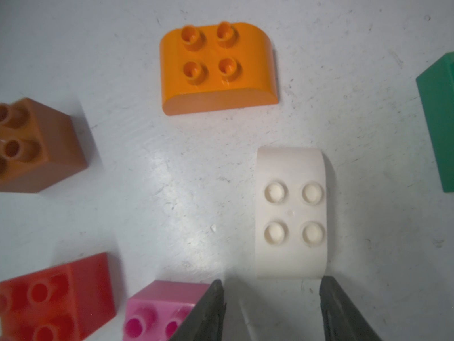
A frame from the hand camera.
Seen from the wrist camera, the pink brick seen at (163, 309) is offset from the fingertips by 2 inches left.
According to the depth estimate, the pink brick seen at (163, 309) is 3 inches from the camera.
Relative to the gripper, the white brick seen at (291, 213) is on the right.
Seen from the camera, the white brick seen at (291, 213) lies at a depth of 3 inches.
